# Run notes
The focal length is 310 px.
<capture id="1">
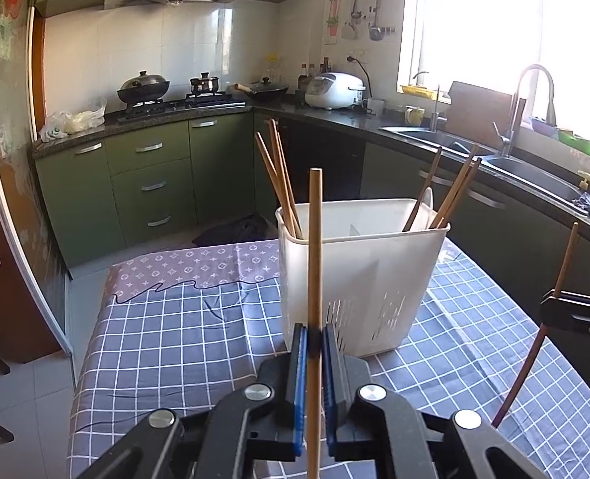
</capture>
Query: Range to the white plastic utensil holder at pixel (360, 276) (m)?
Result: 0.24 meters
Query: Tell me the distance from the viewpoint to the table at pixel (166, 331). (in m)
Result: 0.34 meters
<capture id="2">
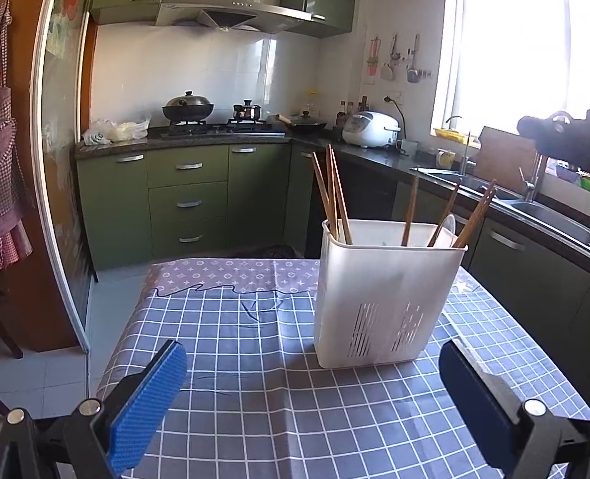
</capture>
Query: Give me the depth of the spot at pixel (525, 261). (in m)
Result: 0.70 meters
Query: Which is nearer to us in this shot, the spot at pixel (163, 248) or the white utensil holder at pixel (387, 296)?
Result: the white utensil holder at pixel (387, 296)
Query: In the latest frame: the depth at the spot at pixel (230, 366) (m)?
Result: 0.32 meters
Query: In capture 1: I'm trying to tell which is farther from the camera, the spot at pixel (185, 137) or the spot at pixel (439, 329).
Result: the spot at pixel (185, 137)
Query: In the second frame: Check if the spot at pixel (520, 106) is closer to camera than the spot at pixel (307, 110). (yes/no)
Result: yes
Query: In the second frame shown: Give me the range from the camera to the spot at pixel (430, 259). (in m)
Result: 0.27 meters
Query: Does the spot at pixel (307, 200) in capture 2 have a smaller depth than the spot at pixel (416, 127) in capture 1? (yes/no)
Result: no
